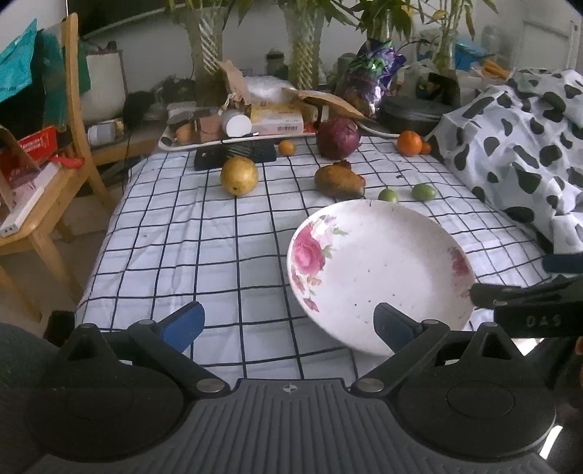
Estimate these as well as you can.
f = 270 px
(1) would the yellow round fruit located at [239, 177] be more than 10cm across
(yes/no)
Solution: No
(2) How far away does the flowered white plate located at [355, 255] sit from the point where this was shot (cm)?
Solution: About 29.9cm
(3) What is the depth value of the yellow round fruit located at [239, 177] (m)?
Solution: About 0.355m
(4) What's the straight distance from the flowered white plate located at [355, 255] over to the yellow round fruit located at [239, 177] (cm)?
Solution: About 18.4cm
